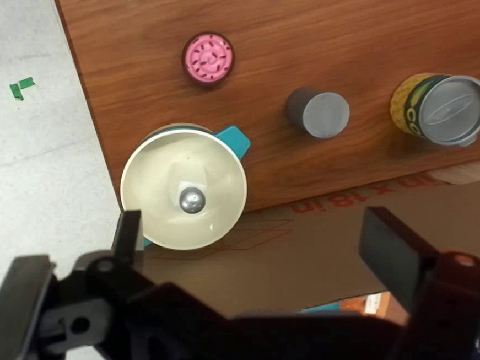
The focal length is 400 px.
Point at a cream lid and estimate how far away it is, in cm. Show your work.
Pixel: (182, 164)
Opposite edges: (120, 185), (247, 187)
Size in pixels = √((247 − 120)² + (187 − 185)²) = 127 px
Physical size ≈ 12.3 cm
Distance = focal length × physical size ÷ size in pixels = 400 × 12.3 ÷ 127 = 38.7 cm
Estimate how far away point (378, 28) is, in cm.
40.6
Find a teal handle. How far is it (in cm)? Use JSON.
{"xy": [235, 141], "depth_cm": 38.8}
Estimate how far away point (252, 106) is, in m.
0.430
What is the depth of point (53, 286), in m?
0.109
